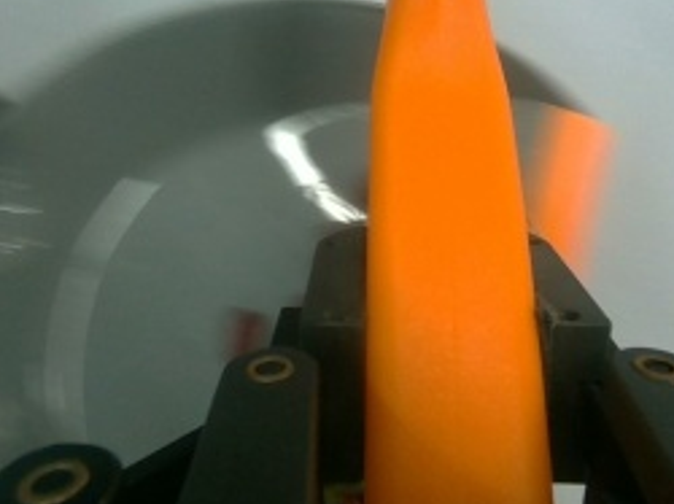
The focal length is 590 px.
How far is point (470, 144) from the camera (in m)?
0.09
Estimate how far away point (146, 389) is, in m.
0.16
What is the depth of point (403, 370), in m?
0.07
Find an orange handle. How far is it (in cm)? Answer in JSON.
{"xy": [454, 270], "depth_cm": 7.9}
